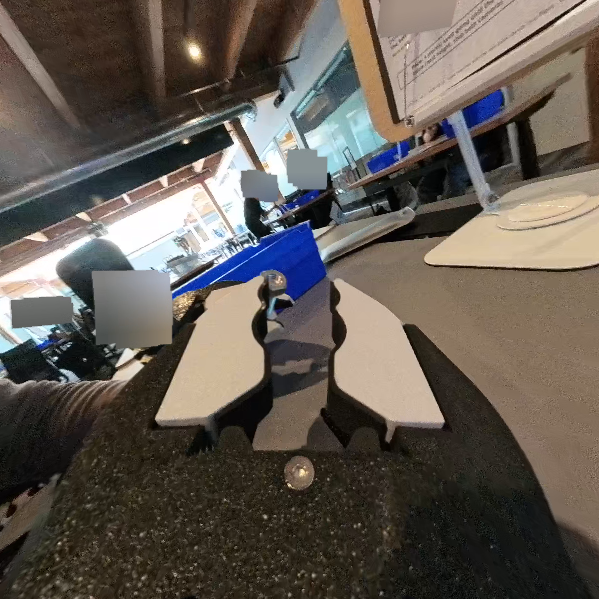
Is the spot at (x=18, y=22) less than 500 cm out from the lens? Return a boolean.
true
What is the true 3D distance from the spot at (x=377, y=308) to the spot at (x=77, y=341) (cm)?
472
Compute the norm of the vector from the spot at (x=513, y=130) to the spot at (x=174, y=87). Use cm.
507
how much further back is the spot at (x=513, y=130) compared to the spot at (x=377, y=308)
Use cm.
291
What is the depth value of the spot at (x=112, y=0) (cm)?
260
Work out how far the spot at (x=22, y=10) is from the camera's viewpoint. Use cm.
230
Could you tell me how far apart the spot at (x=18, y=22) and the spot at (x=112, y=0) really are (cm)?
89
